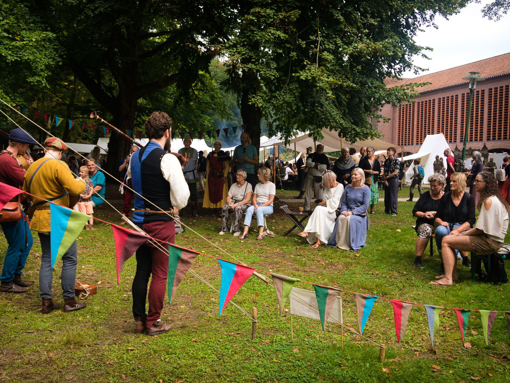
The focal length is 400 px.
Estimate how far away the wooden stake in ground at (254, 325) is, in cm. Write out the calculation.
Edge pixels: (254, 307), (254, 338)
Real size ≈ 28.4 cm
Size in pixels = 338 - 307 = 31 px
Depth = focal length × real size / size in pixels = 400 × 28.4 / 31 = 366.5 cm
